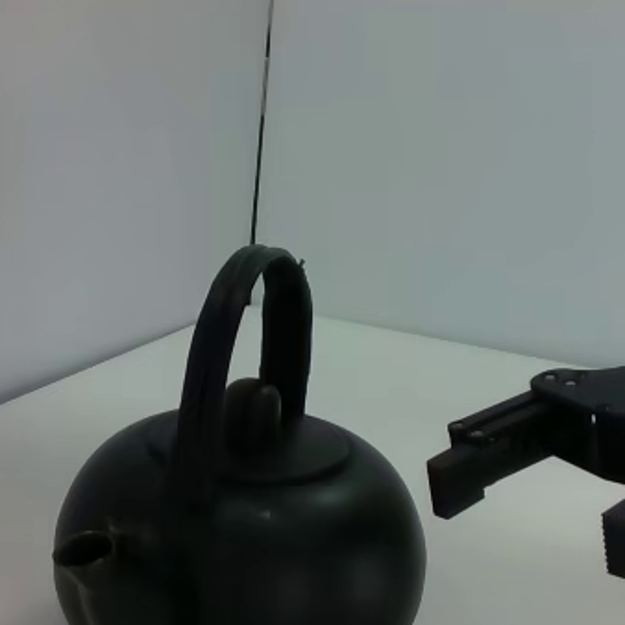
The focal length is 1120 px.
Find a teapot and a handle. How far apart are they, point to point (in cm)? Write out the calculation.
Teapot: at (239, 555), depth ≈ 35.4 cm
Handle: at (289, 293), depth ≈ 41.5 cm
Gap in the image plane ≈ 8.7 cm
Depth gap = 41.5 - 35.4 = 6.1 cm
Straight-line distance = √(gap in the image plane² + depth gap²) = √(8.7² + 6.1²) = 10.6 cm
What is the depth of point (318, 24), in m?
0.882
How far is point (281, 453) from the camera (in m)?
0.386
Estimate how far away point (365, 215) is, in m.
0.900
